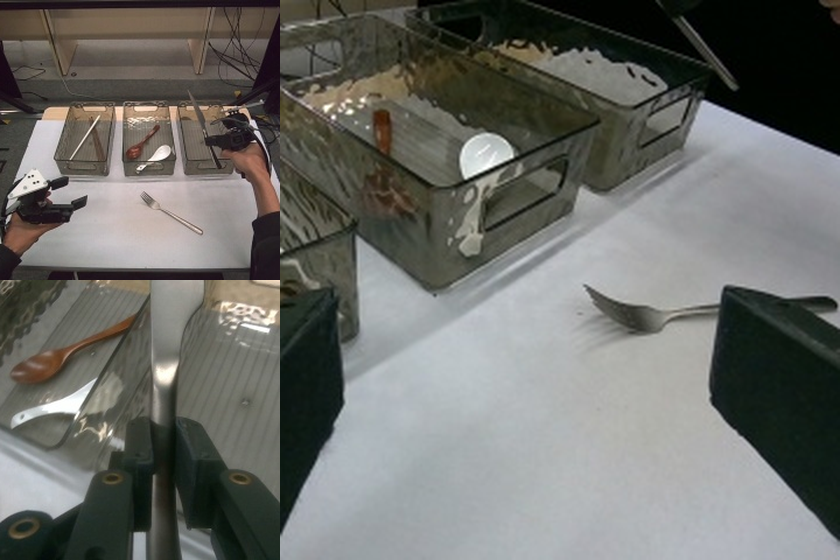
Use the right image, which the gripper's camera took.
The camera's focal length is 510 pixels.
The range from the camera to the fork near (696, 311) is 34.0 cm.
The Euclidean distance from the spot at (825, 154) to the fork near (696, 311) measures 33.7 cm.
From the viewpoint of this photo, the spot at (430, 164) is 40.9 cm away.
